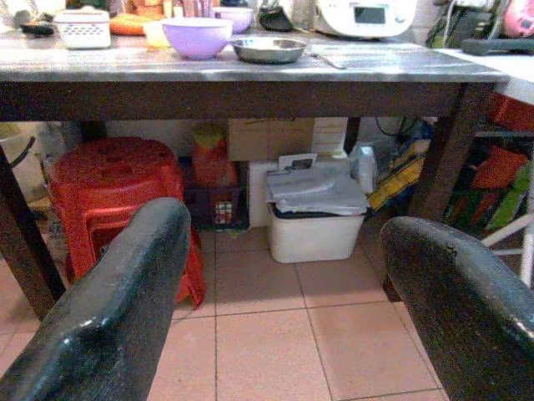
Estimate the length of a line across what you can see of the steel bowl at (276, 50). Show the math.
Real size ~ 13.3 cm
Opposite edges: (234, 50), (303, 50)
Size in the image = 303 - 234 = 69 px
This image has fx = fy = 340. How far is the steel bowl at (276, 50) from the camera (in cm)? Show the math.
Distance = focal length * real size / size in the image = 340 * 13.3 / 69 = 65.5 cm
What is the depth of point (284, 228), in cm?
114.8
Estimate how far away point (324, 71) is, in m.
0.634
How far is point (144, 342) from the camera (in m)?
0.067
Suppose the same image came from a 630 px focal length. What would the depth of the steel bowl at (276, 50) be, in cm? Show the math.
Distance = focal length * real size / size in the image = 630 * 13.3 / 69 = 121.4 cm
